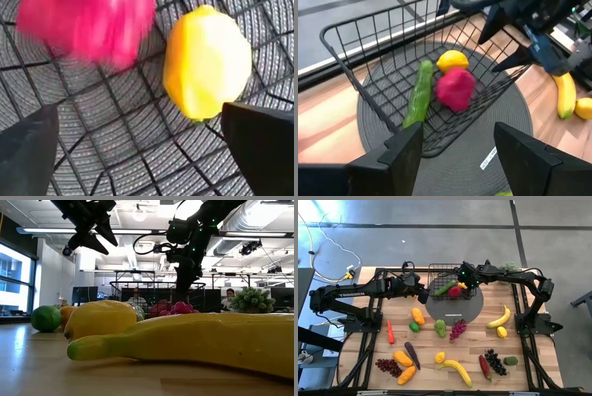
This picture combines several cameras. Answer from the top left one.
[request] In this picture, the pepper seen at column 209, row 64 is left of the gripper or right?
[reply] right
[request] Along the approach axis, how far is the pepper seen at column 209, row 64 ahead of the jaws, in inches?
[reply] about 2.7 in
